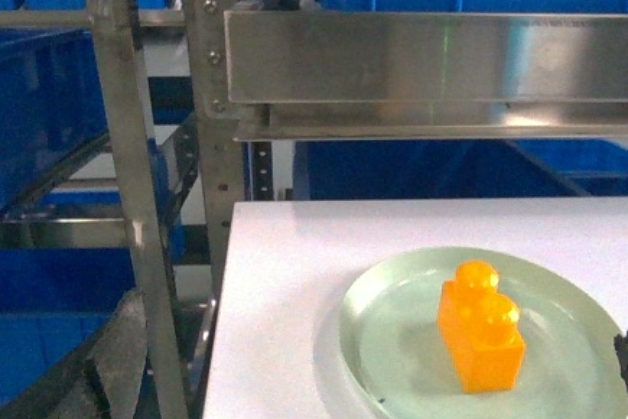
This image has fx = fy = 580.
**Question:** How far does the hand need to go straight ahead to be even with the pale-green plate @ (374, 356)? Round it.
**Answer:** 18 centimeters

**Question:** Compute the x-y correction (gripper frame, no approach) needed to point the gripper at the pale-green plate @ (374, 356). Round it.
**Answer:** 2 centimeters right and 19 centimeters down

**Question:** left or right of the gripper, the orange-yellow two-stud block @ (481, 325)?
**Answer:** right

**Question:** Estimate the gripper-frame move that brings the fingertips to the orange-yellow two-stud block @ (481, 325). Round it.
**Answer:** 8 centimeters right, 16 centimeters down and 17 centimeters forward

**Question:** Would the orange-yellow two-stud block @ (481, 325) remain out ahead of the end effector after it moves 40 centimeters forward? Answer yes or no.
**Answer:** no

